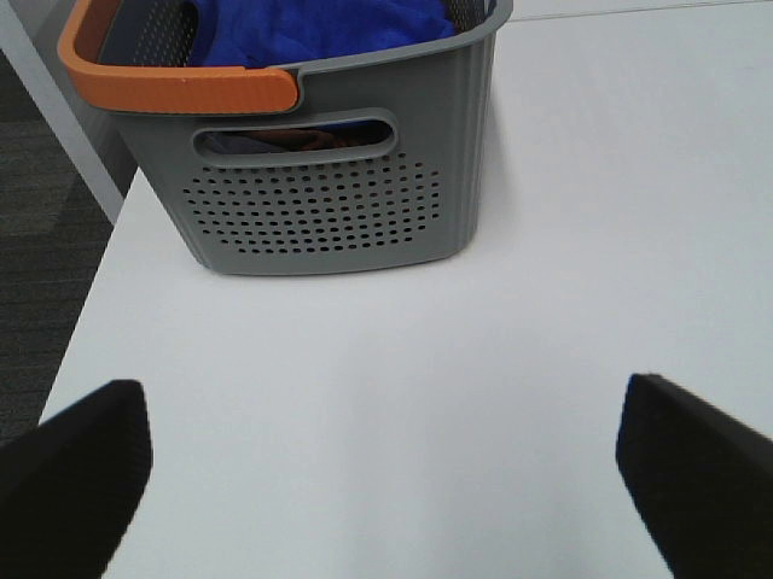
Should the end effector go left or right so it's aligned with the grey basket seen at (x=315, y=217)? Left
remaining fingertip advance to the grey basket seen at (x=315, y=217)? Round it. 12 inches
